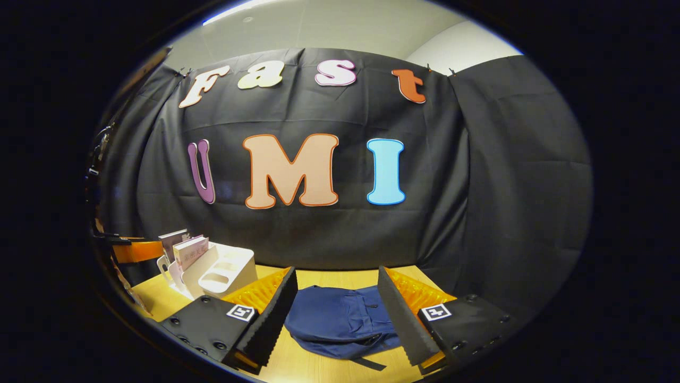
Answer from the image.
Query: Relative to the camera, is the spot at pixel (328, 67) nearer than the schoolbag near (340, 319)? (Y/N)
Result: N
Query: Relative to the camera, is the spot at pixel (247, 224) nearer than the spot at pixel (440, 254)? (Y/N)
Result: Y
Query: Relative to the camera, is the spot at pixel (305, 307) nearer than the spot at pixel (323, 256)? (Y/N)
Result: Y
Query: Please estimate how far the schoolbag near (340, 319) lies from the spot at pixel (328, 67). I need it in centimeters. Number only.
Result: 103.9
Query: What's the depth of the spot at pixel (323, 103) in this frame? I need it in centimeters. Number only.
Result: 59.3
Query: So how far away from us is the spot at pixel (477, 193) in this picture? I need it in centimeters. Number only.
Result: 66.4
